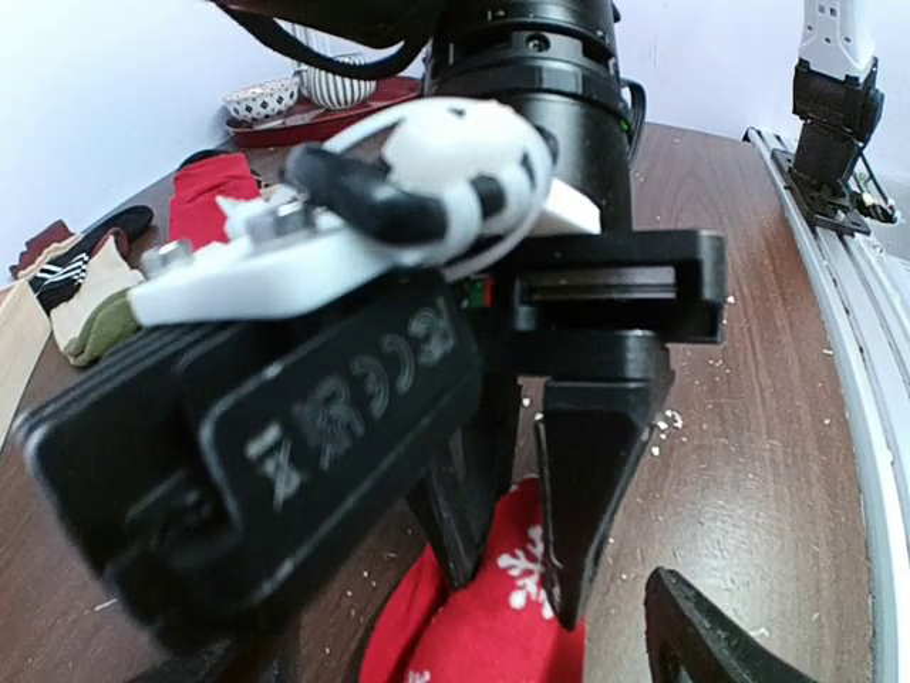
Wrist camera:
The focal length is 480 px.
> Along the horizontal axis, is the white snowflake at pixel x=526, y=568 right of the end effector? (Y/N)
Y
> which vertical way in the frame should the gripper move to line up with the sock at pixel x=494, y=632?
Down
